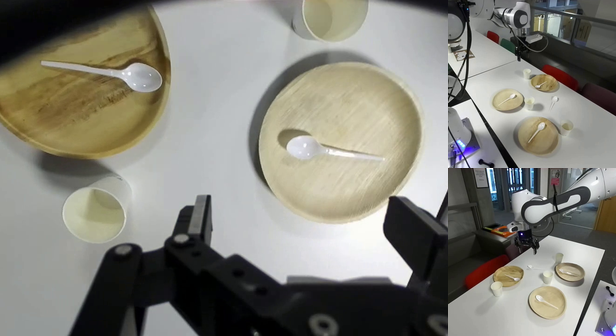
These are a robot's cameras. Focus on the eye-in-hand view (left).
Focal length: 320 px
[request] Give me the range from the camera to the wooden plate at pixel (342, 103). Measure in inches. Roughly is fine.
[reply] around 18 inches
[request] The darker-grained dish at pixel (66, 107) — depth? Measure in inches. Roughly is fine.
[reply] around 18 inches
[request] What's the 3D distance the darker-grained dish at pixel (66, 107) to the wooden plate at pixel (342, 103)? Measure in inches. Roughly is fine.
[reply] around 16 inches
[request] Pixel (371, 42) to pixel (56, 234), how far? Measure in inches. Roughly is fine.
[reply] around 22 inches
[request] How much distance separates the camera from pixel (210, 76)? Measure in inches. Roughly is fine.
[reply] around 18 inches
[request] Depth estimate for pixel (98, 148), please. Measure in inches. Roughly is fine.
[reply] around 18 inches
[request] Are the camera and pixel (56, 234) separated by more than 40 inches?
[reply] nope
